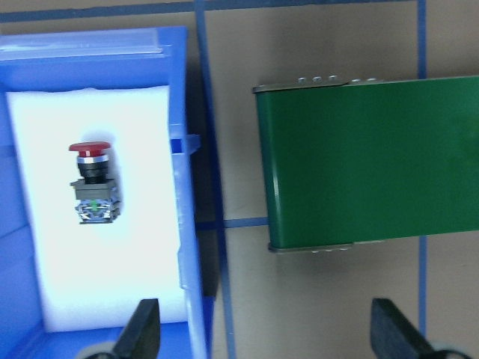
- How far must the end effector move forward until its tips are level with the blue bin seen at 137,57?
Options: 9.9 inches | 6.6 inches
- 6.6 inches
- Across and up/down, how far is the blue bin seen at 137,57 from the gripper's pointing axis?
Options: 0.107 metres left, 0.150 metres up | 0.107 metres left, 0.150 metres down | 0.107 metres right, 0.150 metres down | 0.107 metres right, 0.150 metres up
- 0.107 metres left, 0.150 metres up
